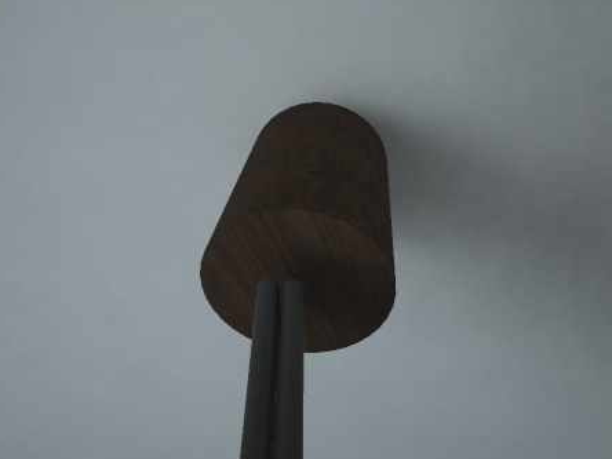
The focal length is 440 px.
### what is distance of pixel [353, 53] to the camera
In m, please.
Estimated at 0.16 m.

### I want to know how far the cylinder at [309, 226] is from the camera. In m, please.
I'd estimate 0.12 m.

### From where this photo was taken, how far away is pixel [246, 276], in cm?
Maybe 13 cm.

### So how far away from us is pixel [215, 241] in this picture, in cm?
12 cm or so.

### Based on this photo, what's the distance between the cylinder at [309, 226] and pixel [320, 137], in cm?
Just about 4 cm.

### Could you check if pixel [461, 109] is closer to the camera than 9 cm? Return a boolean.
false

